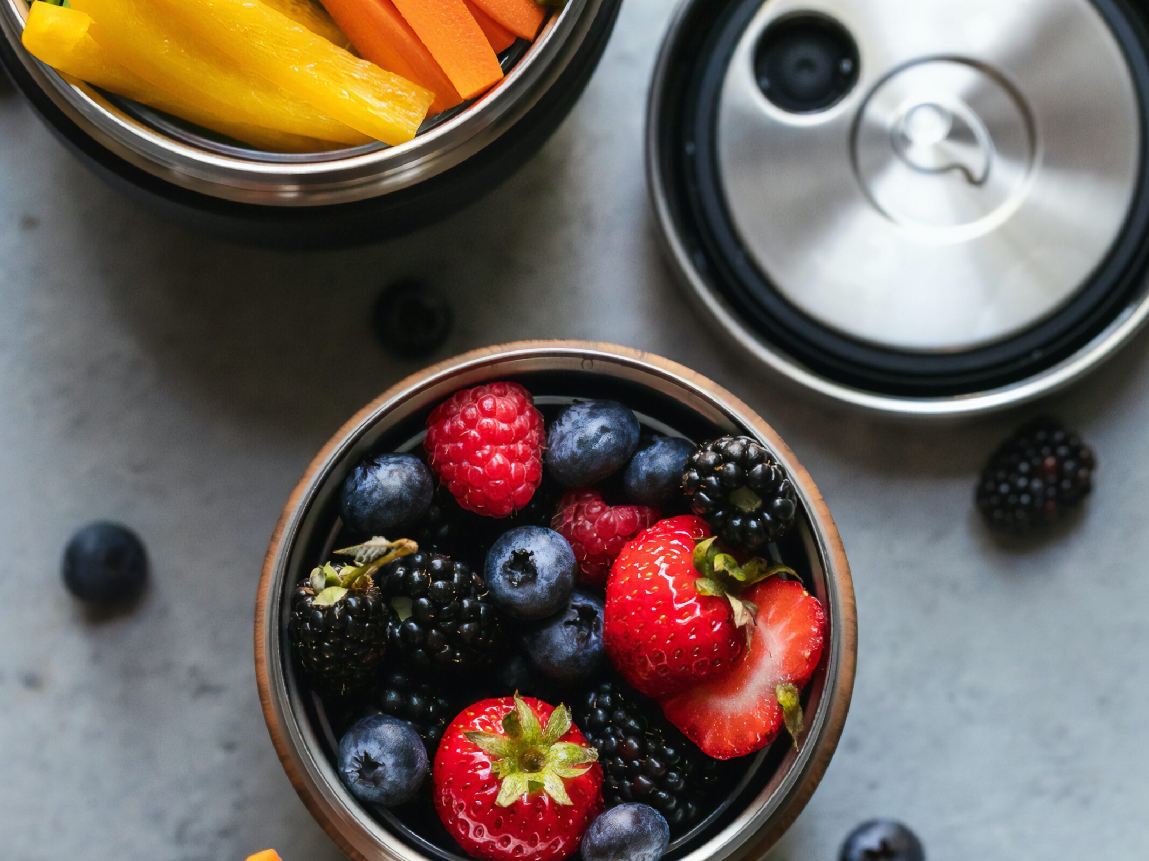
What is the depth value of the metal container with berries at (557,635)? 30.3cm
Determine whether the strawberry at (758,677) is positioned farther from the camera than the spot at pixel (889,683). No
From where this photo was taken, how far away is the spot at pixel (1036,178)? 36.2cm
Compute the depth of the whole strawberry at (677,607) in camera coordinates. 29.0cm
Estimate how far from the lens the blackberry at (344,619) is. 29.2cm
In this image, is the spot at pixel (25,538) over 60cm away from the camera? No
